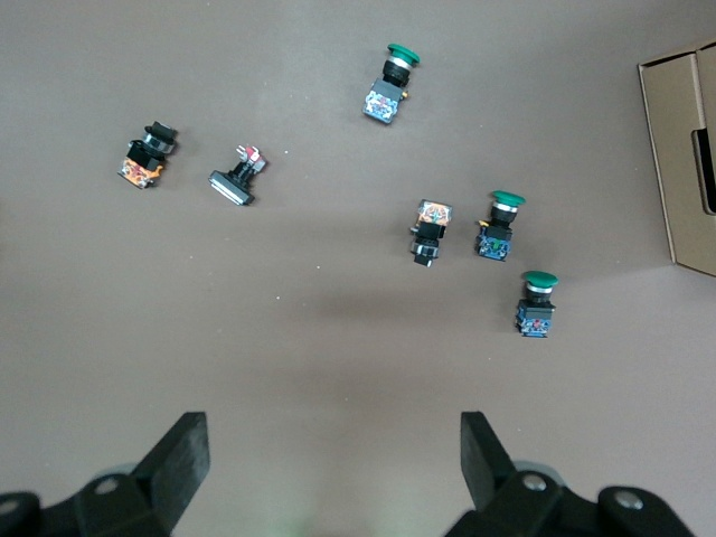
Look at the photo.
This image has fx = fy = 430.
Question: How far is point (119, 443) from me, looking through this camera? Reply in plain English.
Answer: Along the camera's viewing axis, point (119, 443) is 0.631 m out.

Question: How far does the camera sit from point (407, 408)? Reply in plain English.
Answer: Point (407, 408) lies at roughly 0.600 m from the camera.

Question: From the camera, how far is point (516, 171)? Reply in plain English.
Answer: Point (516, 171) appears at a camera distance of 0.514 m.

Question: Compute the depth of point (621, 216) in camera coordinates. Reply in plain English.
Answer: As far as I can tell, point (621, 216) is 0.523 m from the camera.

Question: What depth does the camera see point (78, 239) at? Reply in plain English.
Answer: From the viewpoint of this photo, point (78, 239) is 0.552 m away.

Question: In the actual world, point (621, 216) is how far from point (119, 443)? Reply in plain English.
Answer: Measured point to point, point (621, 216) and point (119, 443) are 0.754 m apart.

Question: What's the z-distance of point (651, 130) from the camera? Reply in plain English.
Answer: The estimated depth of point (651, 130) from the camera is 0.492 m.

